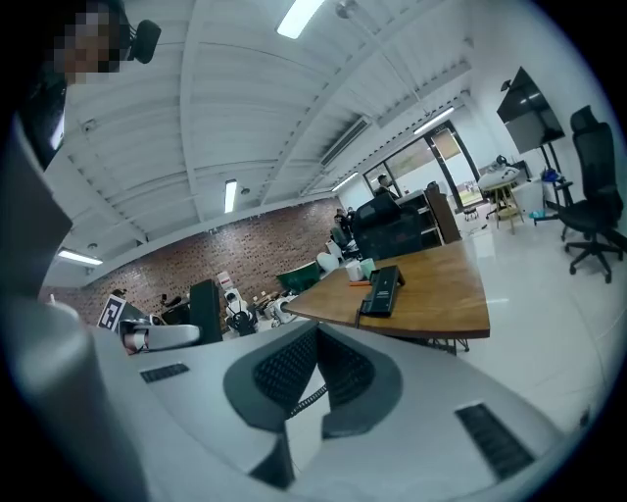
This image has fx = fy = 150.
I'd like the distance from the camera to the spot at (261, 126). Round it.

Approximately 5 ft

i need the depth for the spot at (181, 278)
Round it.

Approximately 8 ft

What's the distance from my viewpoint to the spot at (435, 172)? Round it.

Approximately 10 ft

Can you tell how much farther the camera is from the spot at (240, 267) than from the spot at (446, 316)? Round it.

Approximately 10 ft

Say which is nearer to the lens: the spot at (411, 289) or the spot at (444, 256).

The spot at (411, 289)

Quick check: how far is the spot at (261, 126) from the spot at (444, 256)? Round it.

Approximately 8 ft

